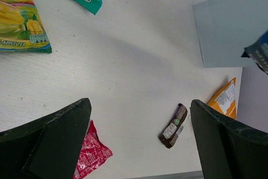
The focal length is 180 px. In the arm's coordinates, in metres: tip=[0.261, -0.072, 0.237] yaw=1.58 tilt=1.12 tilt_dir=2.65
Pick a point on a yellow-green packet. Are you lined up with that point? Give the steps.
Yellow-green packet: at (18, 15)
Spot straight below the gripper: (52, 94)
Gap right in the picture ≈ -0.058 m
Gap up in the picture ≈ 0.109 m
Picture right, in the arm's axes = (cos(yaw), sin(yaw)) = (cos(1.58), sin(1.58)) = (-0.009, 1.000)
Picture up, in the arm's axes = (-sin(yaw), cos(yaw)) = (-1.000, -0.009)
Move = gap right × picture right + gap up × picture up = -0.058 × (-0.009, 1.000) + 0.109 × (-1.000, -0.009) = (-0.108, -0.059) m
Goal = tip + move = (0.261, -0.072) + (-0.108, -0.059) = (0.153, -0.131) m
Distance to move = √((-0.108)² + (-0.059)²) = 0.123 m
Lined up (within 0.02 m)? 0.123 ≥ 0.02, so no
